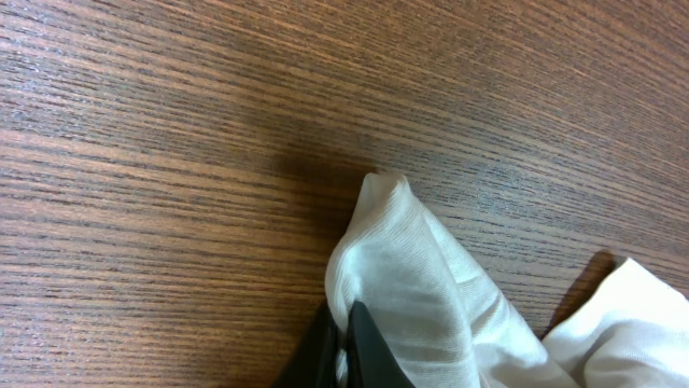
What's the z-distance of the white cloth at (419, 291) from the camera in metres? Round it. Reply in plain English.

I'd estimate 0.10 meters.

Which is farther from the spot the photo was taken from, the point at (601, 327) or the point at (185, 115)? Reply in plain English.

The point at (601, 327) sits farther back.

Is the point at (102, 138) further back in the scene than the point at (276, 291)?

no

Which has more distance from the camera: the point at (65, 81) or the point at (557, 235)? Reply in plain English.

The point at (557, 235), it's more distant.

